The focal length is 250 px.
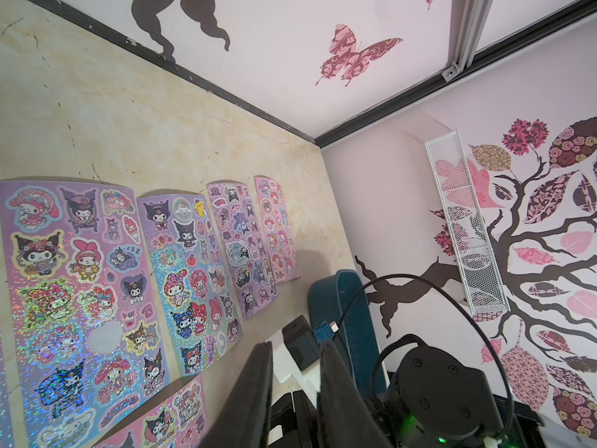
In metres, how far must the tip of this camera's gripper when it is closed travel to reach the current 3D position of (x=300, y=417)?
0.187

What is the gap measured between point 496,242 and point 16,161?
0.886 metres

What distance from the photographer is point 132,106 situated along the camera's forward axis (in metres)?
0.253

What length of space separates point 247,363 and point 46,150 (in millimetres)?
222

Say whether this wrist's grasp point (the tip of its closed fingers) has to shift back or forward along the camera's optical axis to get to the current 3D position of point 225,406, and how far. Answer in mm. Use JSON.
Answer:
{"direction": "back", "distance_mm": 31}

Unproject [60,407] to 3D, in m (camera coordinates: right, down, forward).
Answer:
(-0.150, 0.108, 0.156)

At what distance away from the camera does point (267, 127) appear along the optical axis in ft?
1.700

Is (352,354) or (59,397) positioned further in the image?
(352,354)

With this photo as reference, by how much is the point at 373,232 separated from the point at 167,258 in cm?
67.7

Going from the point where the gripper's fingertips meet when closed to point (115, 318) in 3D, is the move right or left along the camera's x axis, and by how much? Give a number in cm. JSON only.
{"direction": "left", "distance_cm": 13.9}

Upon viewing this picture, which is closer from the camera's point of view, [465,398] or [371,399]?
[465,398]

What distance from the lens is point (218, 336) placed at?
270mm

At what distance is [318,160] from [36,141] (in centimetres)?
64.1

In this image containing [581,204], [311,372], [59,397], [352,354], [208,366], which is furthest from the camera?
[581,204]

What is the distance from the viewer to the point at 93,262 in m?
0.187

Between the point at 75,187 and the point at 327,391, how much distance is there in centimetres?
22.6

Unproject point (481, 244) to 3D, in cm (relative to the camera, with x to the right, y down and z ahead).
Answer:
(48.7, 5.0, 68.6)

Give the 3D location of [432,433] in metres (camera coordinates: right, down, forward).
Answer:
(0.092, 0.135, 0.181)

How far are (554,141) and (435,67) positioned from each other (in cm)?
32.9

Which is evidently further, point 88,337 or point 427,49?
point 427,49

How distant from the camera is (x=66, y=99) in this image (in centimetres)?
20.2

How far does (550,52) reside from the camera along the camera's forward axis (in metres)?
0.606

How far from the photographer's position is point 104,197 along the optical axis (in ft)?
0.676

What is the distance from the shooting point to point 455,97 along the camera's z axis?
2.275 feet

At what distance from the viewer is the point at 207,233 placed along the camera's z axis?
0.971 ft

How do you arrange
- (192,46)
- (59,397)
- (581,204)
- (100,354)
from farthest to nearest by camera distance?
(581,204) → (192,46) → (100,354) → (59,397)

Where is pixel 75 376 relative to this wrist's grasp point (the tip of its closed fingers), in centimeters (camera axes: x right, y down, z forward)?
(-14.6, 4.8, 6.8)
